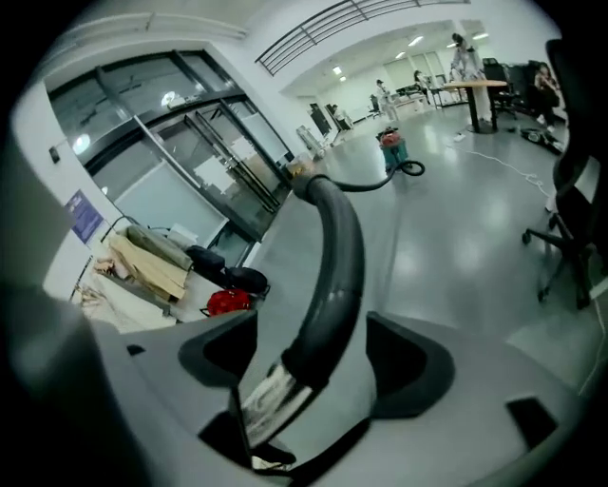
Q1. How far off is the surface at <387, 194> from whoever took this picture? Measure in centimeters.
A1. Depth: 140.9 centimeters.

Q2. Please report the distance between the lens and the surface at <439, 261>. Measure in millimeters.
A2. Approximately 747 millimeters.

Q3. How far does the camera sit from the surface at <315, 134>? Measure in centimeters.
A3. It's roughly 434.7 centimeters from the lens.

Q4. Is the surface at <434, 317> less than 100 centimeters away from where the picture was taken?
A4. Yep

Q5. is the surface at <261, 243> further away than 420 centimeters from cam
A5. Nope

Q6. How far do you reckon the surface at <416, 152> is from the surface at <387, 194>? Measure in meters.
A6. roughly 1.023 meters

